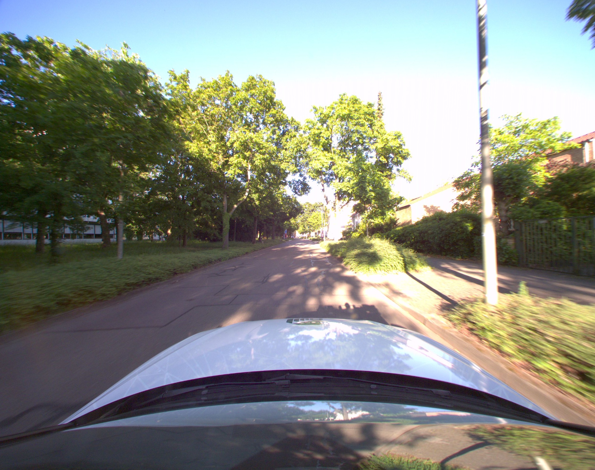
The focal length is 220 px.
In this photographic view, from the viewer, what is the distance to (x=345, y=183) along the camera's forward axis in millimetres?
14083

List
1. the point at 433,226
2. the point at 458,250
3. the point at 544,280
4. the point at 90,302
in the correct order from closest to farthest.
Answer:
the point at 90,302
the point at 544,280
the point at 458,250
the point at 433,226

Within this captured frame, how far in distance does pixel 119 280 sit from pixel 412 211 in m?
22.6

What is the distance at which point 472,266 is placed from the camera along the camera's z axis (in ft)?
27.9

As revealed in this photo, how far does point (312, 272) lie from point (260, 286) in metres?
3.07

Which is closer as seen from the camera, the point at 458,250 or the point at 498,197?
the point at 498,197

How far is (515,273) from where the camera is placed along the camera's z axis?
6.98 meters

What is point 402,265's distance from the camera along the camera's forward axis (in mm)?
8453

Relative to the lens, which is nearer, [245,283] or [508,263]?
[245,283]

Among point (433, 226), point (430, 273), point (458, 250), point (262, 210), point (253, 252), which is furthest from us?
point (262, 210)

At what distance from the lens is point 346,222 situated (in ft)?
254

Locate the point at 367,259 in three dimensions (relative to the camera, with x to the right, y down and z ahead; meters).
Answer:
(2.65, 1.02, 8.93)

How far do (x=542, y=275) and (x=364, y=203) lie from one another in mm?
8377

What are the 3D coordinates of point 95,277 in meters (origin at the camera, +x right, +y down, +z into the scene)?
(-5.40, 1.13, 5.82)

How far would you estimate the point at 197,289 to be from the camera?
677 centimetres

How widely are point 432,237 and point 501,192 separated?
3863 mm

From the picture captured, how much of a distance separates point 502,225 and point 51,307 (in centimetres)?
1370

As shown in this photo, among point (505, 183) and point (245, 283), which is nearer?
point (245, 283)

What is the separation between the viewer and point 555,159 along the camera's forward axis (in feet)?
43.6

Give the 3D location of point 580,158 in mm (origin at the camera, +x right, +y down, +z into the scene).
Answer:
(15152, -4018, 12100)

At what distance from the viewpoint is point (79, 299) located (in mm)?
5023

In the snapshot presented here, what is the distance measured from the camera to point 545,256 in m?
7.67

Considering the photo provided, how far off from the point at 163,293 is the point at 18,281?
2710 millimetres
